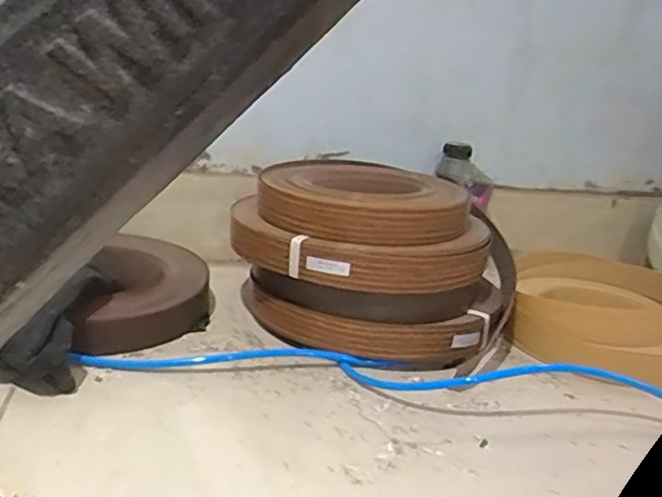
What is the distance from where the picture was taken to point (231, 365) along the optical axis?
69.2 cm

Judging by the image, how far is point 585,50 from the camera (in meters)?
1.021

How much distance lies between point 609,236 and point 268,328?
0.706 m

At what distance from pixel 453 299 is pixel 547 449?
0.671 ft

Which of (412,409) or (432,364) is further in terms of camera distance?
(432,364)

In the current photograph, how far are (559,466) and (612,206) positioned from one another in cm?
69.4

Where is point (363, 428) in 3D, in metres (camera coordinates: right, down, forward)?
(0.032, 0.176, 0.616)

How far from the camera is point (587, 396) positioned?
725 millimetres

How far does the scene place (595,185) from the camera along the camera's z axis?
1.139 m

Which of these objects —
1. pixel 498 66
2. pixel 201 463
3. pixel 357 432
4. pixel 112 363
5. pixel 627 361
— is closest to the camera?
pixel 201 463

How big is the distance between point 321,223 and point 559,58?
1.856ft

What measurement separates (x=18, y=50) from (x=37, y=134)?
0.020 meters

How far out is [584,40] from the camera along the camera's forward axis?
1.017 m

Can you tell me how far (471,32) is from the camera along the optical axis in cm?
111.5

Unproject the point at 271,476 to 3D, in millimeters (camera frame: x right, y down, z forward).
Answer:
(-51, 195, 537)

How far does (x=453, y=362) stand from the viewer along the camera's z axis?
73.6cm

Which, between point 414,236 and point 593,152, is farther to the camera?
point 593,152

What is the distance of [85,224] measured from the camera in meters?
0.162

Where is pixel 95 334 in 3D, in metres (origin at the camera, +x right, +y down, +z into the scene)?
(-0.264, 0.096, 0.697)

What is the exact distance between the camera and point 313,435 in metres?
0.603

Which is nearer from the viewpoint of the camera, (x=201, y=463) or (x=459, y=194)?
(x=201, y=463)

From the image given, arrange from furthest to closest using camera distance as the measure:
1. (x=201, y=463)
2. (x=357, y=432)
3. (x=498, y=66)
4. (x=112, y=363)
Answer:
(x=498, y=66), (x=112, y=363), (x=357, y=432), (x=201, y=463)
